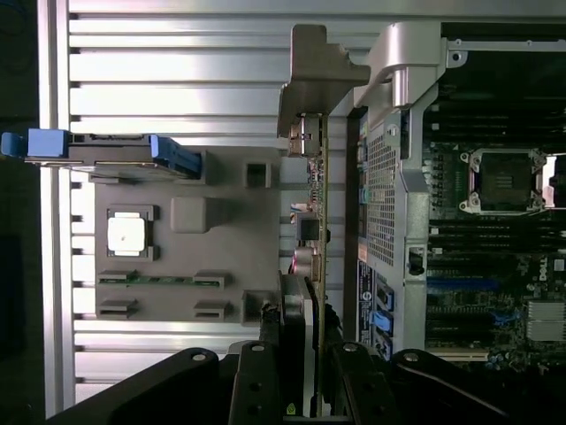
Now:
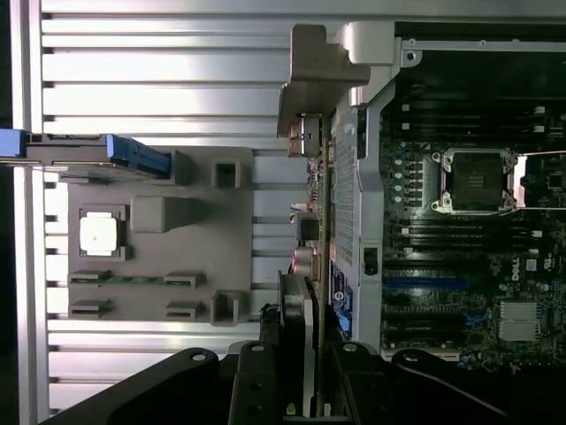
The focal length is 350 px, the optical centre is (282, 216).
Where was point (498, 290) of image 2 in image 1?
[525, 290]
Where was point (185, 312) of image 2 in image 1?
[213, 313]
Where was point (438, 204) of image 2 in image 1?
[466, 205]
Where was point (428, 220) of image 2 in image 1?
[456, 220]
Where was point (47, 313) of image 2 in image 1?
[73, 314]
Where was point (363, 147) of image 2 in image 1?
[406, 147]
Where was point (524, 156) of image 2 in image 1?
[554, 156]
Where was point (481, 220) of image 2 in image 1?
[509, 221]
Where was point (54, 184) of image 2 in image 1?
[80, 184]
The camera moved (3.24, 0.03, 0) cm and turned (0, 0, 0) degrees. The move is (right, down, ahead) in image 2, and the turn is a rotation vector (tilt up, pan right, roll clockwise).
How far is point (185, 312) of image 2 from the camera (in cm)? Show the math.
In image 1: (213, 313)
Lens distortion: small
Corrected for the turn = (213, 313) rotated by (0, 0, 0) degrees = (213, 313)
Disparity in x = 213 - 185 = 28 px
Pixels from centre = 213 - 282 = -69 px
Depth = (focal length × move right - pixels from centre × move ahead) / disparity = (350 × 3.24 - (-69) × 0) / 28 = (1134 - 0) / 28 = 1134 / 28 = 40.5 cm
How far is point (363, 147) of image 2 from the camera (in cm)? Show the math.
In image 1: (406, 147)
Lens distortion: small
Corrected for the turn = (406, 147) rotated by (0, 0, 0) degrees = (406, 147)
Disparity in x = 406 - 363 = 43 px
Pixels from centre = 406 - 282 = 124 px
Depth = (focal length × move right - pixels from centre × move ahead) / disparity = (350 × 3.24 - 124 × 0) / 43 = (1134 - 0) / 43 = 1134 / 43 = 26.4 cm
